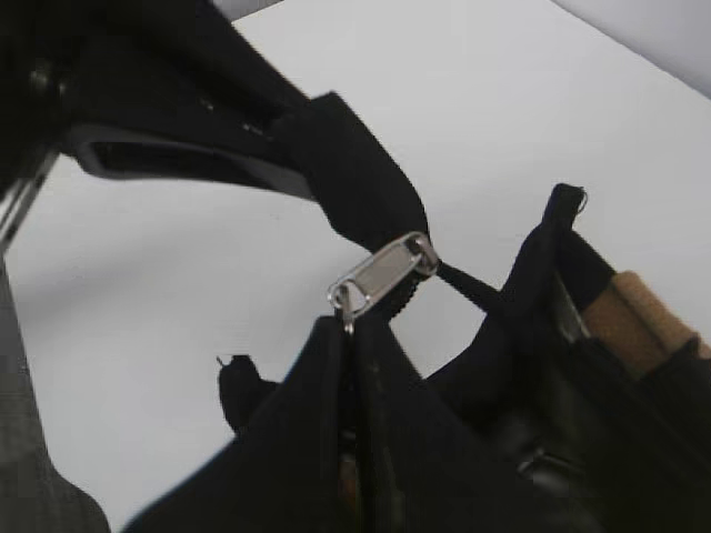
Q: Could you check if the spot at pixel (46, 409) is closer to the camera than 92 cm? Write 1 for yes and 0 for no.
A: 1
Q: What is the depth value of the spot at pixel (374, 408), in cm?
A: 8 cm
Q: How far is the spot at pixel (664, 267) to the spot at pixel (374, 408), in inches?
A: 14 in
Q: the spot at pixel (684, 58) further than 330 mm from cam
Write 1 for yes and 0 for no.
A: 1
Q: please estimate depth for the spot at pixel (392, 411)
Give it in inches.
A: 3 in
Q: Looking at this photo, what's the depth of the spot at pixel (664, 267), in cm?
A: 37 cm
